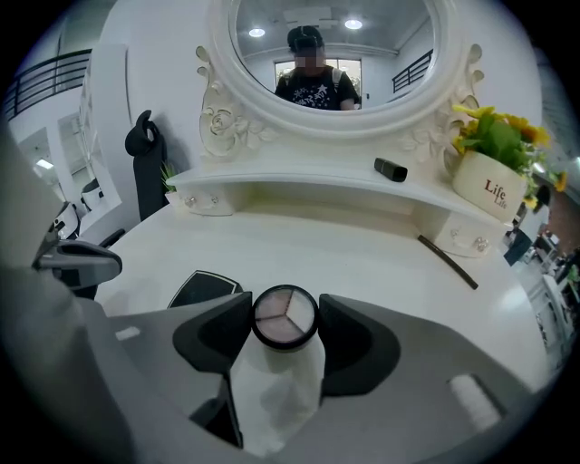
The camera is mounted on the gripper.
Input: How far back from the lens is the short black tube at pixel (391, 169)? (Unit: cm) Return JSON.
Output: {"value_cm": 14.8}
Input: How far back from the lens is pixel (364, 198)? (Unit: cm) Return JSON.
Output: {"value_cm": 26.5}
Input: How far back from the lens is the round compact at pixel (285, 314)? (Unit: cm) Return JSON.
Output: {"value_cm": 8.8}
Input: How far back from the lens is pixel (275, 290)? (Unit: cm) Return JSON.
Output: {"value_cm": 9.8}
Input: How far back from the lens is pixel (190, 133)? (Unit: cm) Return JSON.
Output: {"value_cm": 38.0}
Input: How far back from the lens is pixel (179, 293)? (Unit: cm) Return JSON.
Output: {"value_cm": 11.5}
